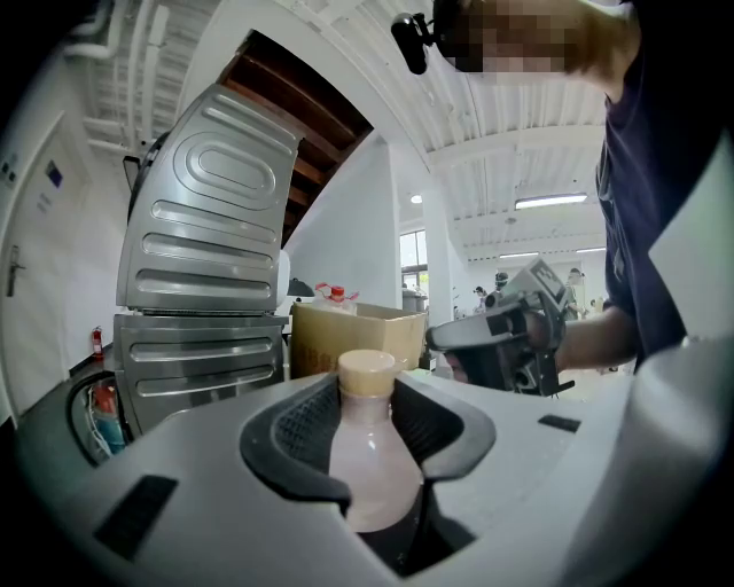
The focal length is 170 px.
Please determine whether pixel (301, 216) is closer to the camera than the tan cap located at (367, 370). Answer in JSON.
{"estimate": false}
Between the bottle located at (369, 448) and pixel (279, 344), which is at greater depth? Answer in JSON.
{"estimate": "pixel (279, 344)"}
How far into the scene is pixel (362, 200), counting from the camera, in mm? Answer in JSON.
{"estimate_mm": 1410}
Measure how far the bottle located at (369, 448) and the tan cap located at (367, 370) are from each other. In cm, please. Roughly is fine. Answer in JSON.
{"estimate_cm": 6}
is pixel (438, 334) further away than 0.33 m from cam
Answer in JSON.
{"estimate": false}
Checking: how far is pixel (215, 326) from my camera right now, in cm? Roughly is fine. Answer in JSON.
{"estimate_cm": 39}
